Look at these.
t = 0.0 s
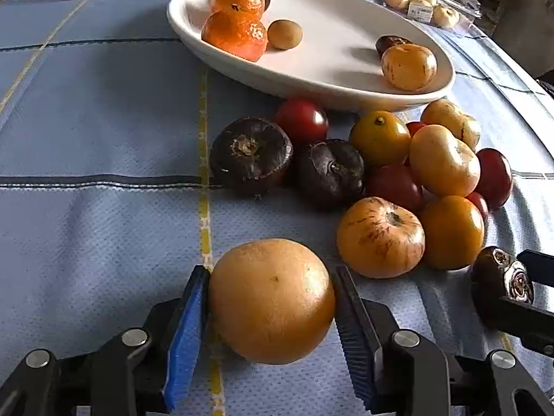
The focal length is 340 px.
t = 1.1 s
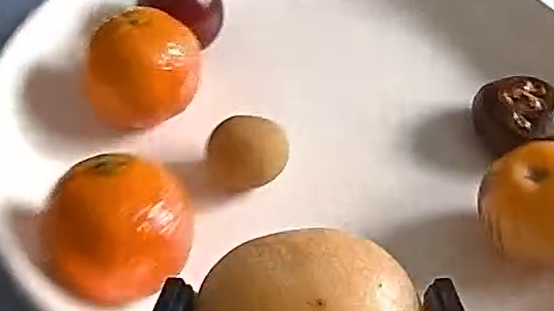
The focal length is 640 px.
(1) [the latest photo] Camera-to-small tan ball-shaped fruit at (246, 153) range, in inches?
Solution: 8.6
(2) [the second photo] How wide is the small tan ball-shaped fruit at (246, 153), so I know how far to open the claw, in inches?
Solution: 1.2
